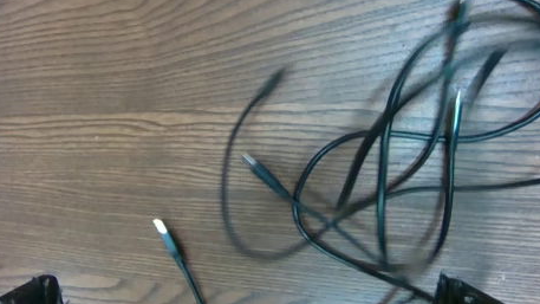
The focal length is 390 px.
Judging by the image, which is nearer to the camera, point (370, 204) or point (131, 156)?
point (370, 204)

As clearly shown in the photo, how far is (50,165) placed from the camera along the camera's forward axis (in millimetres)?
381

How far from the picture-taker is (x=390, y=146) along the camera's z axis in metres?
0.31

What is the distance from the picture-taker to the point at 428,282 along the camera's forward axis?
301mm

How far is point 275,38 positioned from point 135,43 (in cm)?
13.5

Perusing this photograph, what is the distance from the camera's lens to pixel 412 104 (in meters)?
0.30

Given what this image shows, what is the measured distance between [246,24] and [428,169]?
0.625 feet

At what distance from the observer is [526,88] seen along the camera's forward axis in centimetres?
28.4

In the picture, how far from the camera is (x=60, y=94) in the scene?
1.237ft

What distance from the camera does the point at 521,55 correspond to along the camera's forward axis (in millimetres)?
285

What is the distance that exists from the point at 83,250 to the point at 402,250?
300mm

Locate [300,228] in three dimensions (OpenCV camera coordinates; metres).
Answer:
(0.025, 0.065, 0.323)

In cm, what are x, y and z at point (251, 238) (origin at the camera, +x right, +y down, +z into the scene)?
(-1.7, 7.5, 33.3)

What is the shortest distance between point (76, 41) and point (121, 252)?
0.695 feet

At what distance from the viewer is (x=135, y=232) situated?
0.36 meters

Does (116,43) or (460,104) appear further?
(116,43)

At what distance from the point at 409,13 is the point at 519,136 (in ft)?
0.40

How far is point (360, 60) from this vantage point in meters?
0.31

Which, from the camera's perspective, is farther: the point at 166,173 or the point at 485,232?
the point at 166,173

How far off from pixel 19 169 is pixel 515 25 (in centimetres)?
46.7

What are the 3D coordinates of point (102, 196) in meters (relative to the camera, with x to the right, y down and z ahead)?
(-0.165, 0.044, 0.367)
